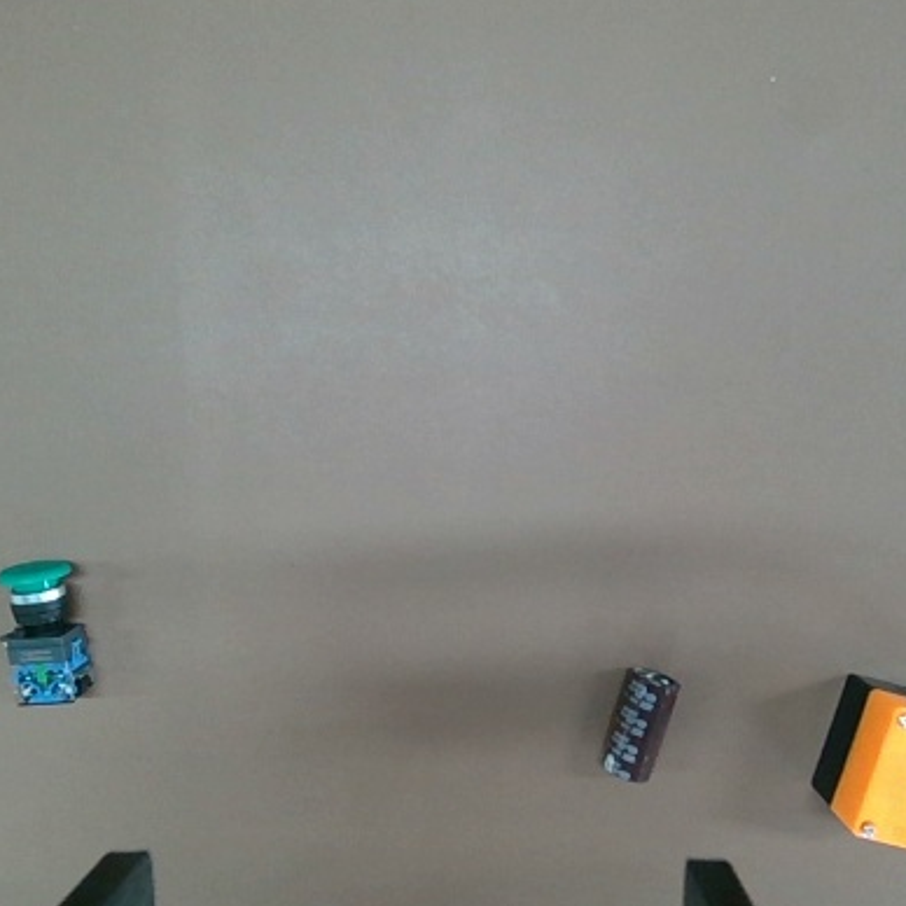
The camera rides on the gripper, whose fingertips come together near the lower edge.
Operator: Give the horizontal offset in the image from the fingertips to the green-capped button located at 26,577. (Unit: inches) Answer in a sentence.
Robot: The left/right displacement of the green-capped button located at 26,577 relative to the tool tip is 9.3 inches to the left.
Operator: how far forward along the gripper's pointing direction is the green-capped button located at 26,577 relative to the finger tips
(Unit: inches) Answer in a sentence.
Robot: Ignoring sideways offset, the green-capped button located at 26,577 is ahead of the fingertips along the gripper's axis by 13.1 inches.
